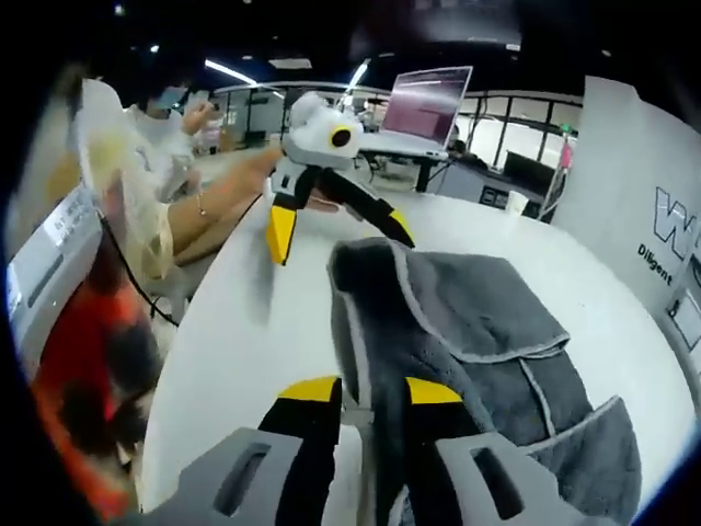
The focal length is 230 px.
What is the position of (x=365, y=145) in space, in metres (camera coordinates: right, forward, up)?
(0.005, 0.407, 0.251)

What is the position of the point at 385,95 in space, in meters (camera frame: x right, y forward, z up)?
(0.547, 4.477, 4.364)

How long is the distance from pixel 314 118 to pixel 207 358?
0.820 ft

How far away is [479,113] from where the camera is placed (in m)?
3.617

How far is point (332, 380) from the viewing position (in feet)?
0.325

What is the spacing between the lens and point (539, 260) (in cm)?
40.2

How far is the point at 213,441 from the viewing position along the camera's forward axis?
3.77 inches

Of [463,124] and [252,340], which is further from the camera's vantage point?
[463,124]

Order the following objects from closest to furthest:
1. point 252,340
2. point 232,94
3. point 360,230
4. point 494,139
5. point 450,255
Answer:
point 252,340
point 450,255
point 360,230
point 494,139
point 232,94

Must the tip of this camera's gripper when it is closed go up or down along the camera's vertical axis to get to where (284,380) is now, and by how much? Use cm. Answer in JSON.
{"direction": "down", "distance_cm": 2.2}

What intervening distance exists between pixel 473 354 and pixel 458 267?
125 mm

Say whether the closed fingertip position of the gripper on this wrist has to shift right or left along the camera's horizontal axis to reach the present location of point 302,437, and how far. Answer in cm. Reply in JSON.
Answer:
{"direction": "left", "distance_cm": 3.1}

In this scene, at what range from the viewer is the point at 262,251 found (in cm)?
27.7

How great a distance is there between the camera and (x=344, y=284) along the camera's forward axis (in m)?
0.238

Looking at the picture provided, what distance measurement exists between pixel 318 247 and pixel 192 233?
0.188 metres

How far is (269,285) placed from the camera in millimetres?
228

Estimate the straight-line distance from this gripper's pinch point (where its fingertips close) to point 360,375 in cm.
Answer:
4.1

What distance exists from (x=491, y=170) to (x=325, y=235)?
281.8 centimetres

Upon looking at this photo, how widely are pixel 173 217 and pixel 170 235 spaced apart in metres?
0.025

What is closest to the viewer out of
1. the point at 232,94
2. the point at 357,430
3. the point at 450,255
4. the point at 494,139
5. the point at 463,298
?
the point at 357,430

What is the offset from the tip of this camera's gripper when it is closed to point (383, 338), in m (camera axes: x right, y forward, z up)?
(0.006, 0.051, 0.004)

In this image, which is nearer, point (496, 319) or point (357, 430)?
point (357, 430)

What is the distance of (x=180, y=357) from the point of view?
13.7cm

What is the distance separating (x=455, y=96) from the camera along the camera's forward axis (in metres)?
0.390

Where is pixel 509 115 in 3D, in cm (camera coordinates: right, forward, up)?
(268.6, 285.8, 287.7)

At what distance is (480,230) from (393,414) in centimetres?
44.9

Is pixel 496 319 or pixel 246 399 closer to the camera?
pixel 246 399
